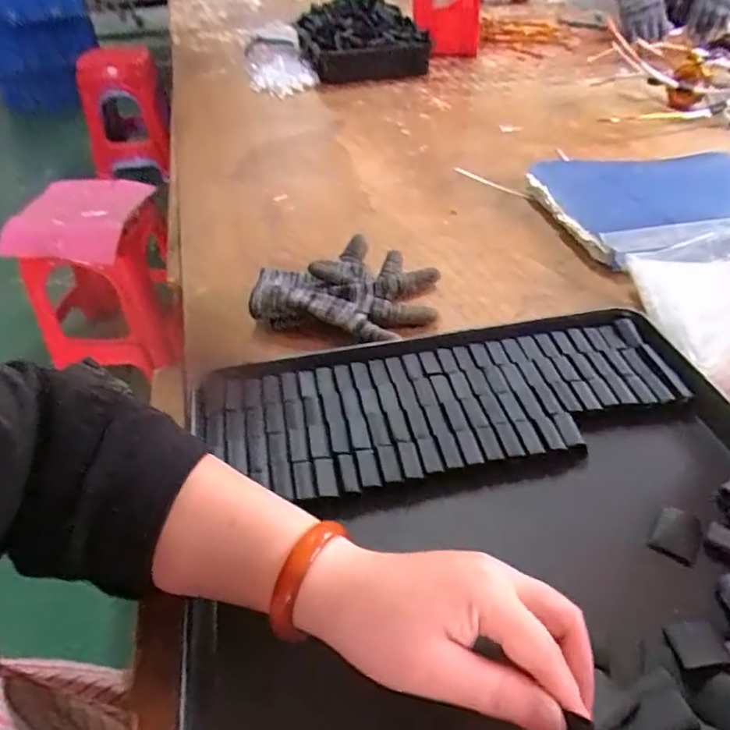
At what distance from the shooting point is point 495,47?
1.381 metres

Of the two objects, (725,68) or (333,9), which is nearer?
(725,68)

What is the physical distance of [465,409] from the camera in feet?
1.446

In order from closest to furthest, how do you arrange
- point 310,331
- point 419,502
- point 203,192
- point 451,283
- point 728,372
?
point 419,502 < point 728,372 < point 310,331 < point 451,283 < point 203,192

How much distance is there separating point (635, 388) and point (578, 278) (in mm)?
194

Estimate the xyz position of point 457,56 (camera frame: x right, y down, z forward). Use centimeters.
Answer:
(23.4, -78.2, 144.7)

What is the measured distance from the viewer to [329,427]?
16.97 inches

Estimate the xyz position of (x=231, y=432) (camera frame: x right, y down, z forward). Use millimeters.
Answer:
(-102, 52, 436)

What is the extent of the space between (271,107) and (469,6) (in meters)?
0.758

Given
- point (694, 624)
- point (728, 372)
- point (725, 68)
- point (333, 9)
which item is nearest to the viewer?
point (694, 624)

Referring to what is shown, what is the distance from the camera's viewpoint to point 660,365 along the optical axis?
46.2 cm

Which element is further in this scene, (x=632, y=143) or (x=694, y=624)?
(x=632, y=143)

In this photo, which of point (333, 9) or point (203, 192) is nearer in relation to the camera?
point (203, 192)

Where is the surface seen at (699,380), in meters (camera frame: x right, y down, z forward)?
(0.262, 0.013, 0.447)

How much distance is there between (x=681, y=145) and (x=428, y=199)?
0.455 metres

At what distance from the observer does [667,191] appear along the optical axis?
656 mm

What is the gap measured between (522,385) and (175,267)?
0.433 metres

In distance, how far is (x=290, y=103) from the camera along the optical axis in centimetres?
117.2

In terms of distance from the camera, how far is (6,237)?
145.0cm

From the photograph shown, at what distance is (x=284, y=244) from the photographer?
0.684 m

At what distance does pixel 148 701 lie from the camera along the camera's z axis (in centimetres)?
31.8

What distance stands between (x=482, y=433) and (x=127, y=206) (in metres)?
1.440

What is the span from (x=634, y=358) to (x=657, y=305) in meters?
0.080
